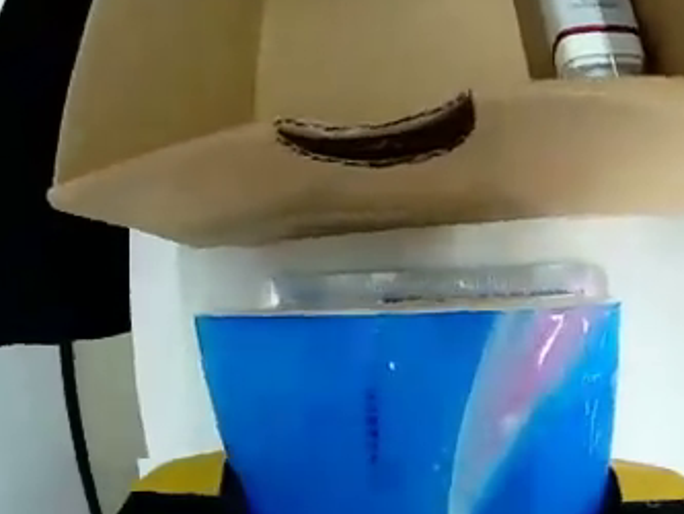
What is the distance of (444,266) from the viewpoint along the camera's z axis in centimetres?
13.9

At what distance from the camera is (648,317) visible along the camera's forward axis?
0.12 meters

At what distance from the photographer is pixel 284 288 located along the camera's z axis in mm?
158

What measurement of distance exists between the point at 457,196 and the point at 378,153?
3.7 centimetres

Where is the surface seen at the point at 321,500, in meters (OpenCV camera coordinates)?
(-0.005, 0.048, 0.077)

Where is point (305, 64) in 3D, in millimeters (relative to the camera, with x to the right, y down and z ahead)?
(-17, -77, 163)

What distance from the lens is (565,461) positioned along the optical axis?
6.9 cm

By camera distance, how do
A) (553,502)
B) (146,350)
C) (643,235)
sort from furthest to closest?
(146,350), (643,235), (553,502)

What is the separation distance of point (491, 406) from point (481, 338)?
13mm

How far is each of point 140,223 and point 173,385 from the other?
9.8 cm

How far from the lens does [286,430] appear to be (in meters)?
0.08

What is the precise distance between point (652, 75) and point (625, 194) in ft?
0.15

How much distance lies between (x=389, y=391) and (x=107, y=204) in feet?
0.23

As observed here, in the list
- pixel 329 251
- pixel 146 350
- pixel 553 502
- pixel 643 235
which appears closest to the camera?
pixel 553 502

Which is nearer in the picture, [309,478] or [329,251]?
[309,478]

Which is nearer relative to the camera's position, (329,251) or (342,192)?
(342,192)

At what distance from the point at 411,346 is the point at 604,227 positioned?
3.57 inches

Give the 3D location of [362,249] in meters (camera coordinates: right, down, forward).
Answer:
(0.007, -0.002, 0.149)

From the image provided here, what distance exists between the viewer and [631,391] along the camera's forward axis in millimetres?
114

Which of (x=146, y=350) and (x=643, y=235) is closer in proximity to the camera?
(x=643, y=235)

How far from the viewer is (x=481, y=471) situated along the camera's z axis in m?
0.07

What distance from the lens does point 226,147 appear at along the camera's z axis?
0.06 meters

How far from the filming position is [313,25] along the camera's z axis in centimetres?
16.4
